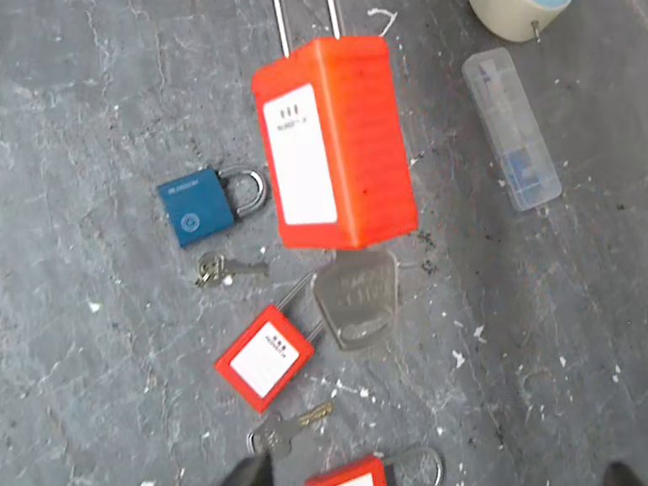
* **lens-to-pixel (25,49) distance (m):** 0.37
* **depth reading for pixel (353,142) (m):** 0.13
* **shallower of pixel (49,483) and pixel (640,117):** pixel (49,483)
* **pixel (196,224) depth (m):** 0.37
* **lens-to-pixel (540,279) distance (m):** 0.43
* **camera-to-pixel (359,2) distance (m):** 0.43
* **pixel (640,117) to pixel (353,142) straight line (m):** 0.47
